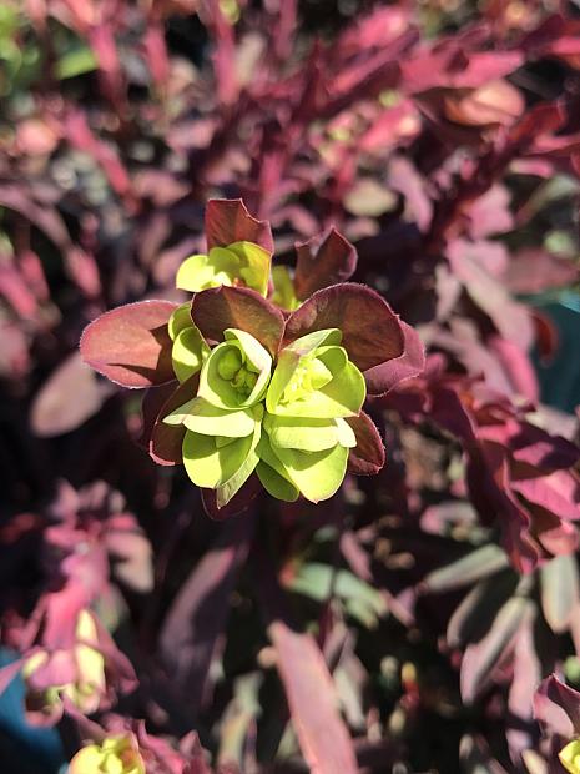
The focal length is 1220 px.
the rosette of leaves near (261, 371), width
In cm, please. Reply in plain English.
Answer: Roughly 5.7 cm.
the burgundy leaf near (202, 613), width
In cm, please. Reply in plain English.
Answer: Roughly 1.5 cm.
